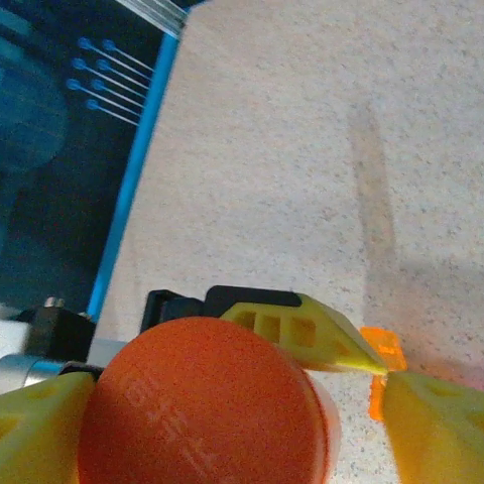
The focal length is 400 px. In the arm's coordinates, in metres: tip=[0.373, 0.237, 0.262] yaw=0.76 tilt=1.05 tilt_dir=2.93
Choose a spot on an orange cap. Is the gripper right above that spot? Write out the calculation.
Orange cap: pixel (203, 403)
Going straight down, the gripper lands at: (240, 392)
Gap right in the image ≈ 0.006 m, ignoring height (the point only appears left of the landing spot because of the viewpoint)
Gap up in the image ≈ -0.002 m
Image right, in the arm's axes = (cos(yaw), sin(yaw)) = (cos(0.76), sin(0.76)) = (0.725, 0.689)
Image up, in the arm's axes = (-sin(yaw), cos(yaw)) = (-0.689, 0.725)
Move = gap right × image right + gap up × image up = 0.006 × (0.725, 0.689) + (-0.002) × (-0.689, 0.725) = (0.006, 0.003) m
Target = tip + move = (0.373, 0.237) + (0.006, 0.003) = (0.379, 0.240) m
Length of the move = √(0.006² + 0.003²) = 0.007 m
Lined up (within 0.02 m)? 0.007 < 0.02, so yes
